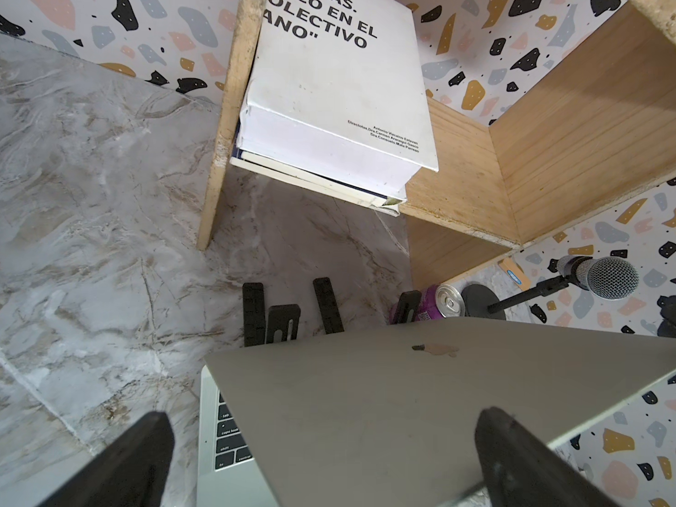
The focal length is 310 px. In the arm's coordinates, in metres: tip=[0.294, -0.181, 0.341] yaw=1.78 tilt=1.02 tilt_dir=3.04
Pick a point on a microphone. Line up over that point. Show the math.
Microphone: at (608, 275)
Where the gripper would land: (215, 426)
Gap right in the image ≈ 0.411 m
Gap up in the image ≈ 0.150 m
Image right, in the arm's axes = (cos(yaw), sin(yaw)) = (cos(1.78), sin(1.78)) = (-0.208, 0.978)
Image up, in the arm's axes = (-sin(yaw), cos(yaw)) = (-0.978, -0.208)
Move = gap right · image right + gap up · image up = 0.411 · (-0.208, 0.978) + 0.150 · (-0.978, -0.208) = (-0.232, 0.371) m
Goal = tip + move = (0.294, -0.181) + (-0.232, 0.371) = (0.062, 0.190) m
Distance to move = √((-0.232)² + 0.371²) = 0.438 m
Lined up to begin with (within 0.02 m)? 0.438 ≥ 0.02, so no
